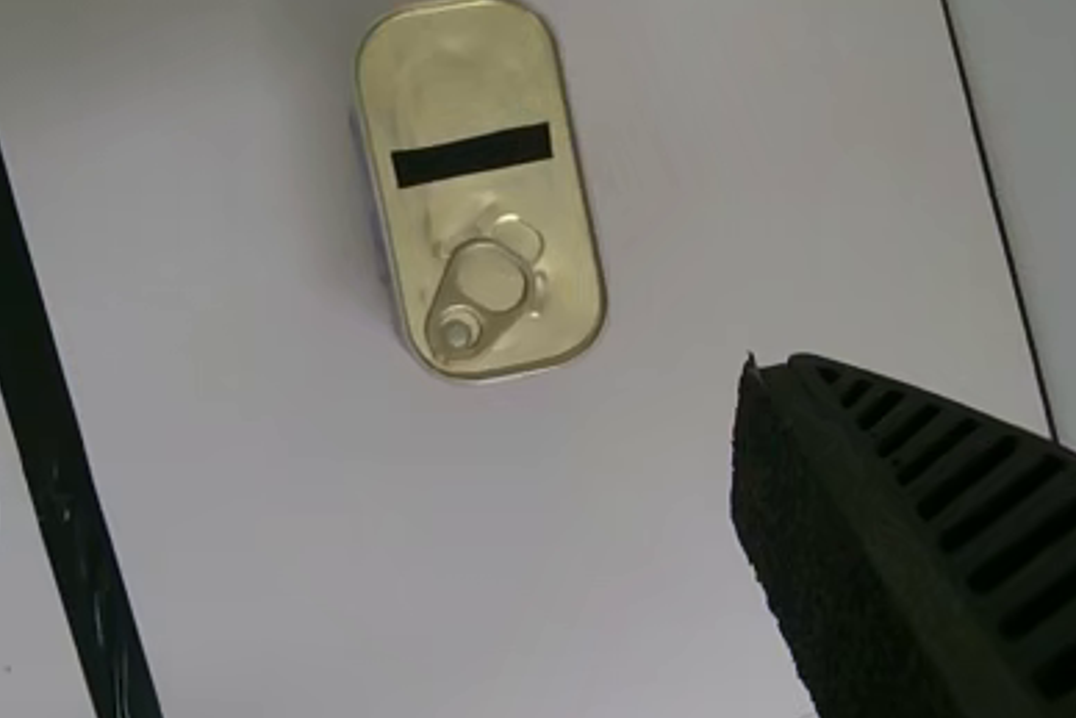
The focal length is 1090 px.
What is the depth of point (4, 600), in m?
0.31
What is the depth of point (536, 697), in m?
0.33
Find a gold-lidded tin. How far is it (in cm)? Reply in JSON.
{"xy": [467, 128], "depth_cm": 28.8}
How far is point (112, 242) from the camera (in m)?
0.32
